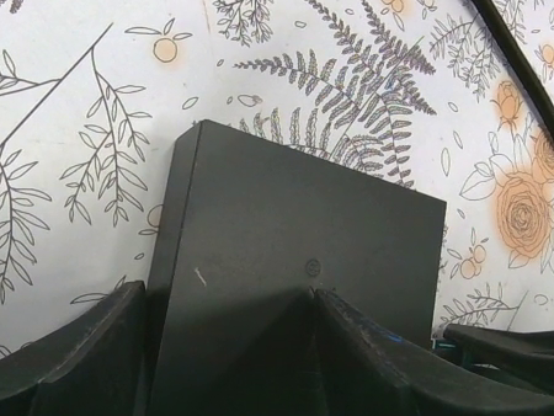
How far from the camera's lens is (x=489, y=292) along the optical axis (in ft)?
0.756

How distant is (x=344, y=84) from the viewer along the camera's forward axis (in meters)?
0.199

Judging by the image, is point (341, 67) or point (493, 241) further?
point (493, 241)

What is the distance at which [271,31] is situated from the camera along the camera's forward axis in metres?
0.185

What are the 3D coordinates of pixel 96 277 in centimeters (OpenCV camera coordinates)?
(-5.6, 2.1, 14.3)

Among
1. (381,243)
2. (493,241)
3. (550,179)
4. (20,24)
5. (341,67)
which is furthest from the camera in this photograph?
(550,179)

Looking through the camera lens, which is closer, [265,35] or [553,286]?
[265,35]

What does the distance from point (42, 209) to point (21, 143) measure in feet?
0.067

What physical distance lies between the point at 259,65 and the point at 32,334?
0.119 metres

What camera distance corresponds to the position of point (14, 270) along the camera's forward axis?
0.132 meters

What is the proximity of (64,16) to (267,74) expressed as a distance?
72mm

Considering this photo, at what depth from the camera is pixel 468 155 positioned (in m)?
0.232

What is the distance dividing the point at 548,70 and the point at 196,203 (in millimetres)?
224

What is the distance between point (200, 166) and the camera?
0.136 meters

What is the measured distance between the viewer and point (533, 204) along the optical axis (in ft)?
0.828

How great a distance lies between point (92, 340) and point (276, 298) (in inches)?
2.49

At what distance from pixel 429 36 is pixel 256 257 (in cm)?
14.4

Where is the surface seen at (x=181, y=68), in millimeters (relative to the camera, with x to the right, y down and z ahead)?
(-33, -47, 165)

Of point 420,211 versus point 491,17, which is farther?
point 491,17

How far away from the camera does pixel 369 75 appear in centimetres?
20.7

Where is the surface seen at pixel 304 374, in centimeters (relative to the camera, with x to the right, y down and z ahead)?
(0.8, 5.1, 14.7)

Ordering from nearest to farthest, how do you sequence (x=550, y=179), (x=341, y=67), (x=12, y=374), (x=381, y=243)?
(x=12, y=374)
(x=381, y=243)
(x=341, y=67)
(x=550, y=179)

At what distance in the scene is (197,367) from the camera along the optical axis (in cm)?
12.9
